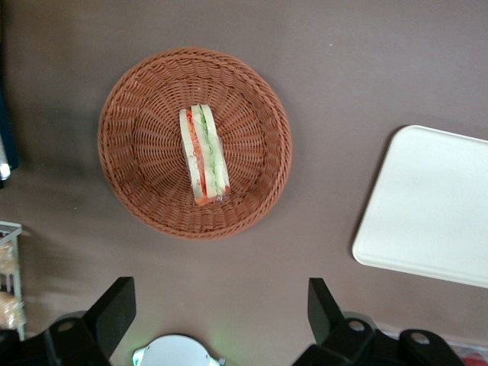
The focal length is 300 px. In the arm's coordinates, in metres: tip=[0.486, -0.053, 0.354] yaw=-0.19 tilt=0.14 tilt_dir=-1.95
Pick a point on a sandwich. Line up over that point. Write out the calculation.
Sandwich: at (203, 164)
Spot straight below the gripper: (242, 157)
Error right in the picture: about -0.051 m
Error up in the picture: about 0.009 m (measured in the arm's xy plane; from this camera angle, the point appears below the landing spot)
Picture right, in the arm's axes = (cos(yaw), sin(yaw)) = (cos(-0.19), sin(-0.19)) = (0.982, -0.189)
Picture up, in the arm's axes = (-sin(yaw), cos(yaw)) = (0.189, 0.982)
Move = error right * picture right + error up * picture up = -0.051 * (0.982, -0.189) + 0.009 * (0.189, 0.982) = (-0.048, 0.018) m
Goal = tip + move = (0.486, -0.053) + (-0.048, 0.018) = (0.438, -0.035) m
Distance to move = sqrt((-0.048)^2 + 0.018^2) = 0.051 m
Lined up already (within 0.02 m)? 0.051 >= 0.02, so no
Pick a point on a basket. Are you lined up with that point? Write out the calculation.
Basket: at (259, 130)
Spot straight below the gripper: (242, 157)
Error right in the picture: about 0.028 m
Error up in the picture: about 0.045 m
Picture right, in the arm's axes = (cos(yaw), sin(yaw)) = (cos(-0.19), sin(-0.19)) = (0.982, -0.189)
Picture up, in the arm's axes = (-sin(yaw), cos(yaw)) = (0.189, 0.982)
Move = error right * picture right + error up * picture up = 0.028 * (0.982, -0.189) + 0.045 * (0.189, 0.982) = (0.036, 0.039) m
Goal = tip + move = (0.486, -0.053) + (0.036, 0.039) = (0.522, -0.014) m
Distance to move = sqrt(0.036^2 + 0.039^2) = 0.053 m
Lined up (within 0.02 m)? 0.053 >= 0.02, so no
